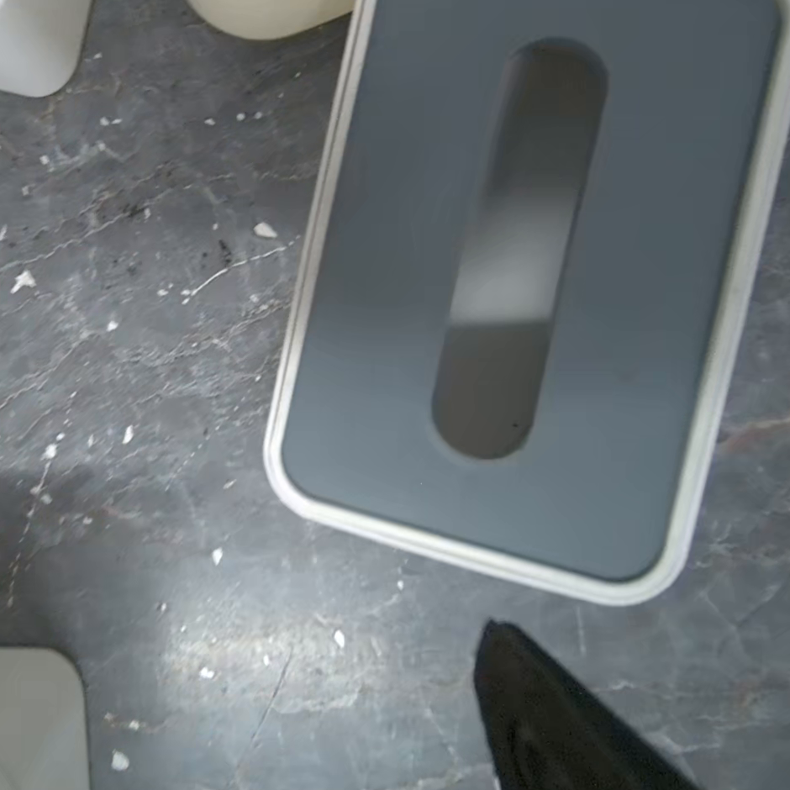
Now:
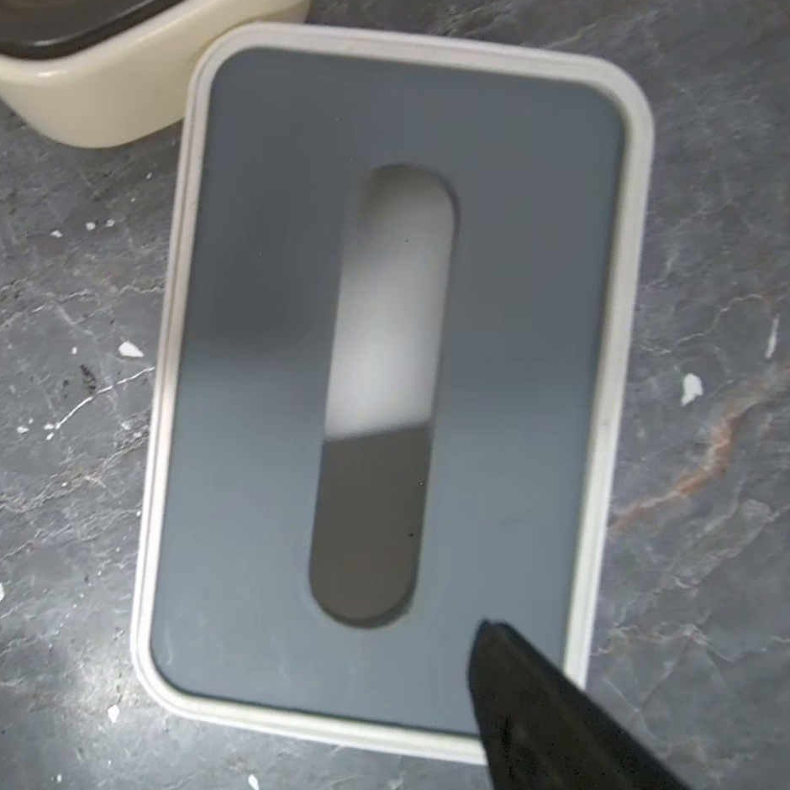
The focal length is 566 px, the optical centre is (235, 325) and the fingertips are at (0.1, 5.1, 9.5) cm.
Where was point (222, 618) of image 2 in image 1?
[350, 438]
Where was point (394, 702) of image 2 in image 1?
[502, 530]
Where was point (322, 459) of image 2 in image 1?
[447, 332]
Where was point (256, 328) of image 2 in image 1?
[403, 188]
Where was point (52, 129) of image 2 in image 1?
[223, 15]
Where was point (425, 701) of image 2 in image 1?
[531, 534]
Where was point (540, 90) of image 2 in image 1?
out of view
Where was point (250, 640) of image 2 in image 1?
[372, 460]
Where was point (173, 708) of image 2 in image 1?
[296, 511]
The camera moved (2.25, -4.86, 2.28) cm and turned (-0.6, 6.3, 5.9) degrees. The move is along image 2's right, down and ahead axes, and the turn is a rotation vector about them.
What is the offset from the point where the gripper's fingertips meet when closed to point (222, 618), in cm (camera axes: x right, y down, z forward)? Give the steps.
Same point in image 1: (350, 438)
Lens distortion: small
Without the rotation = (350, 438) rotated by (0.6, -6.3, -5.9) degrees = (297, 421)
Parallax in y = 421 - 618 = -197 px
Pixels from centre = 421 - 325 = 96 px
Depth = (focal length × move down - pixels from centre × move ahead) / parallax = (566 × (-4.86) - 96 × 2.28) / (-197) = (-2750.76 - 218.88) / (-197) = -2969.64 / (-197) = 15.1 cm
Right of the camera ≈ -0.3 cm
Down from the camera ≈ 7.3 cm
Offset = (right, down, depth) - fingertips = (-0.3, 7.3, 15.1) - (0.1, 5.1, 9.5) = (-0.4, 2.2, 5.6) cm
Between the fingers? no
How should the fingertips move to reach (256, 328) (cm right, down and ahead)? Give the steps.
Same point in image 1: (403, 188)
Lens distortion: small
Without the rotation = (403, 188) rotated by (0.6, -6.3, -5.9) degrees = (323, 172)
Parallax in y = 172 - 328 = -156 px
Pixels from centre = 172 - 325 = -153 px
Depth = (focal length × move down - pixels from centre × move ahead) / parallax = (566 × (-4.86) - (-153) × 2.28) / (-156) = (-2750.76 - (-348.84)) / (-156) = -2401.92 / (-156) = 15.4 cm
Right of the camera = (x - centre x) × depth / focal length = (256 - 235) × 15.4 / 566 = 0.6 cm
Down from the camera = (y - centre y) × depth / focal length = (328 - 325) × 15.4 / 566 = 0.1 cm
Offset = (right, down, depth) - fingertips = (0.6, 0.1, 15.4) - (0.1, 5.1, 9.5) = (0.5, -5.0, 5.9) cm
Between the fingers? no
